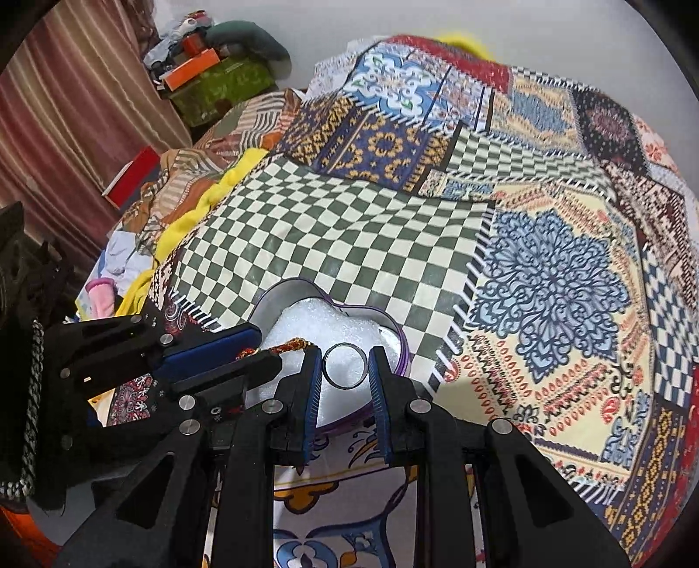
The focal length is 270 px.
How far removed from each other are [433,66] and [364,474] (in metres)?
0.513

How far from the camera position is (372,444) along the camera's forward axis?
13.3cm

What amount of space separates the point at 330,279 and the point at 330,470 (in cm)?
13.0

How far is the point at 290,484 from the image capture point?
12.7cm

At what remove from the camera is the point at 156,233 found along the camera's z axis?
0.557m

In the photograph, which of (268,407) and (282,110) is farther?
(282,110)

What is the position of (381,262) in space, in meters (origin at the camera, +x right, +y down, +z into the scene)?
(0.029, -0.019, 0.189)

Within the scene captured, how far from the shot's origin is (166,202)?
0.609 m

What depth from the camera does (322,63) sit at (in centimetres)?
35.6

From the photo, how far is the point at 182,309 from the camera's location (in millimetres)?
226

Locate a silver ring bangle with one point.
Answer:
[345,366]

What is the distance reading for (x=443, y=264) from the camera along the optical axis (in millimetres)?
171

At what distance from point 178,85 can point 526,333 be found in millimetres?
1537

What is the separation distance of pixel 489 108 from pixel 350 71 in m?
0.220

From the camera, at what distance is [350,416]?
123 mm

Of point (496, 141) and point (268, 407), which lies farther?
point (496, 141)

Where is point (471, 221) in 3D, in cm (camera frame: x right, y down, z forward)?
(10.2, -5.3, 18.9)

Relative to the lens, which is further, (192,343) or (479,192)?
(479,192)
